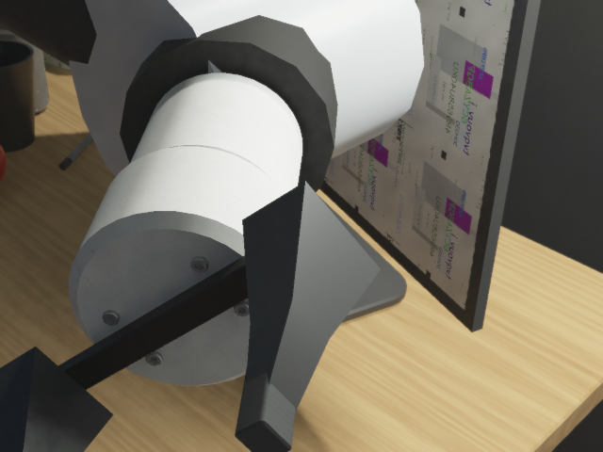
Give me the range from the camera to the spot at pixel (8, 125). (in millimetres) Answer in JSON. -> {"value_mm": 928}
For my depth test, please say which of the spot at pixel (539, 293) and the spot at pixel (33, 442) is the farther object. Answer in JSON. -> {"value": "spot at pixel (539, 293)"}
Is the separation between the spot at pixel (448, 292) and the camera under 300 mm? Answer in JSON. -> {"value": false}
